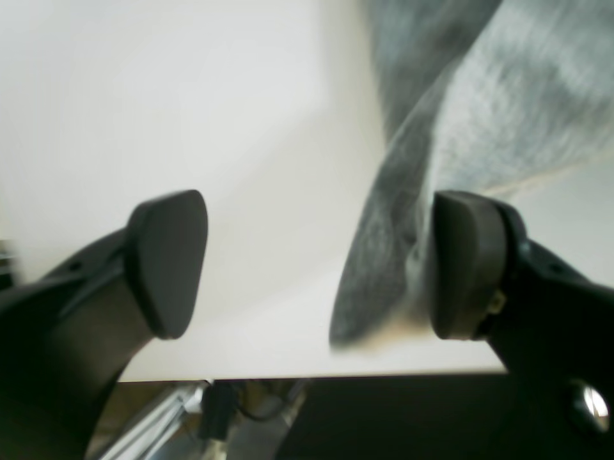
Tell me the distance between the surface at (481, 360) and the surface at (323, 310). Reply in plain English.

Straight-line distance, the surface at (481, 360) to the surface at (323, 310): 3.7 in.

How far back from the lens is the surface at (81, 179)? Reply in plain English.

Seen from the camera, the surface at (81, 179) lies at a depth of 11.0 in.

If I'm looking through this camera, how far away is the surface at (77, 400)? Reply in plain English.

The distance from the camera to the surface at (77, 400) is 2.6 in.

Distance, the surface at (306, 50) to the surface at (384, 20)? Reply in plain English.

Going straight from the surface at (306, 50) to the surface at (384, 20) covers 1.8 in.

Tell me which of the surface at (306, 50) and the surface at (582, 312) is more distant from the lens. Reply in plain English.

Of the pair the surface at (306, 50) and the surface at (582, 312), the one farther out is the surface at (306, 50).

